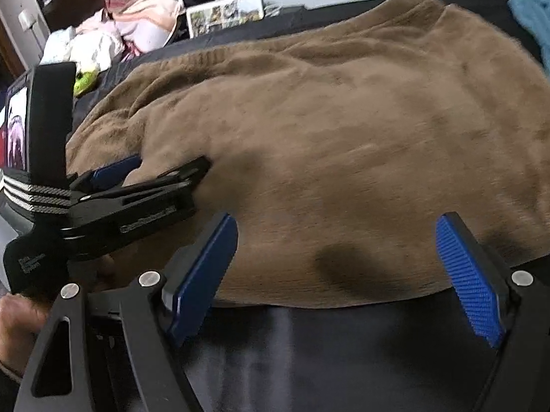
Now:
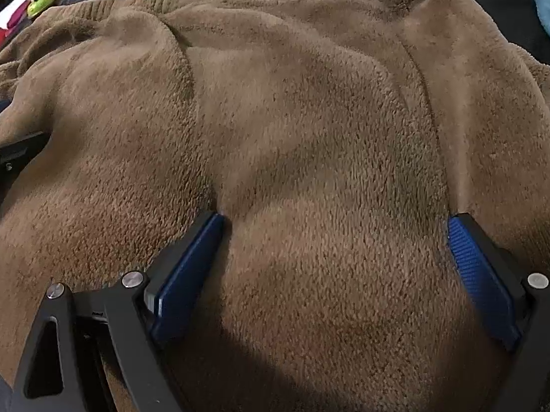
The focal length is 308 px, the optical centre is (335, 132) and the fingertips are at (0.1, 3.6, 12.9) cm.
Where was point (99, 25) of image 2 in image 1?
[215, 67]
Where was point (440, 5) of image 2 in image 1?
[451, 23]
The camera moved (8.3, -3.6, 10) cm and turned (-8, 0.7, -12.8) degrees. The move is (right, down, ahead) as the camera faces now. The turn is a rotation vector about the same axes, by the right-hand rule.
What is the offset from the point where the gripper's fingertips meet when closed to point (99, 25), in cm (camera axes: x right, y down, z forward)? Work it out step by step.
Match in image 1: (215, 67)
Lens distortion: too large to triangulate
Estimated depth ≈ 18.3 cm
Right of the camera ≈ -19.2 cm
Down from the camera ≈ -8.7 cm
From the fingertips = (right, down, depth) - fingertips = (-19.2, -8.7, 18.3) - (0.1, 3.6, 12.9) = (-19.3, -12.3, 5.4) cm
Is that point where the fingertips would close? no
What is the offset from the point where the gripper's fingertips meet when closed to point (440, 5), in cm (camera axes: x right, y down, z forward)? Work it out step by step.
Match in image 1: (451, 23)
Lens distortion: too large to triangulate
Estimated depth ≈ 16.2 cm
Right of the camera ≈ 6.1 cm
Down from the camera ≈ -7.4 cm
From the fingertips = (right, down, depth) - fingertips = (6.1, -7.4, 16.2) - (0.1, 3.6, 12.9) = (6.0, -11.0, 3.3) cm
Is that point where the fingertips would close? no
